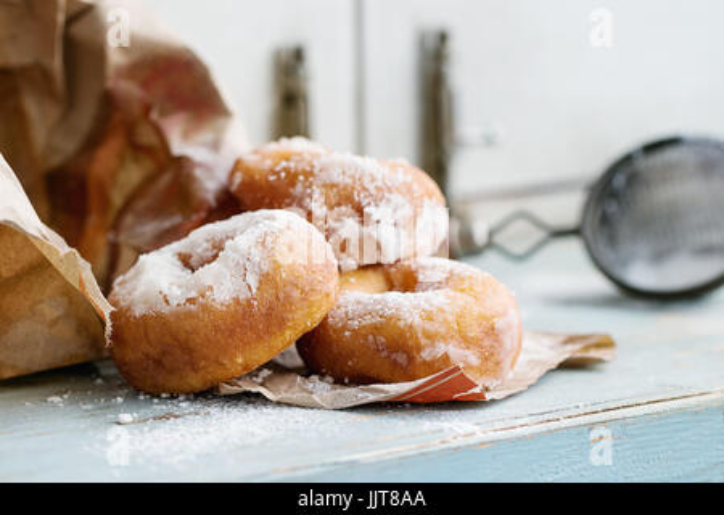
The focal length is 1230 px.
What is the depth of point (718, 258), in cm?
59.3
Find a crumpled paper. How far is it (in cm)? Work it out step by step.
Pixel: (428, 387)
Edges: (222, 393), (615, 351)
Size in the image = sqrt((615 - 222)^2 + (393 - 351)^2) = 395 px
Real size: about 13.6 cm
Distance from the camera = focal length * real size / size in the image = 1230 * 13.6 / 395 = 42.3 cm
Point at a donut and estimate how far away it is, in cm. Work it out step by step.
Pixel: (221, 301)
Edges: (111, 356), (329, 245)
Size in the image = sqrt((329 - 111)^2 + (356 - 245)^2) = 245 px
Real size: about 8.1 cm
Distance from the camera = focal length * real size / size in the image = 1230 * 8.1 / 245 = 40.7 cm
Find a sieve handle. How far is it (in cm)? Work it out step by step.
Pixel: (510, 221)
Edges: (456, 253), (580, 227)
Size in the image = sqrt((580 - 456)^2 + (253 - 227)^2) = 127 px
Real size: about 7.1 cm
Distance from the camera = focal length * real size / size in the image = 1230 * 7.1 / 127 = 68.8 cm
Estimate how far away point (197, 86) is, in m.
0.527
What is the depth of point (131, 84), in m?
0.517
